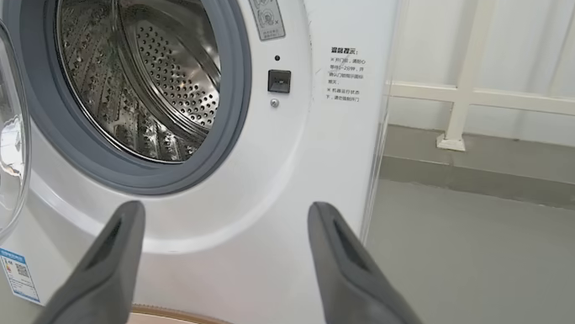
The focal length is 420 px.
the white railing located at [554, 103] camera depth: 1217 mm
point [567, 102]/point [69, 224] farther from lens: point [567, 102]
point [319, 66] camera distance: 372 mm
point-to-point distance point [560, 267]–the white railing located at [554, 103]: 487 mm
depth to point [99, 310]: 73 mm
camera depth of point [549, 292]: 857 mm
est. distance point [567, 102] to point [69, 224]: 1247 mm
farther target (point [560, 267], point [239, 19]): point [560, 267]
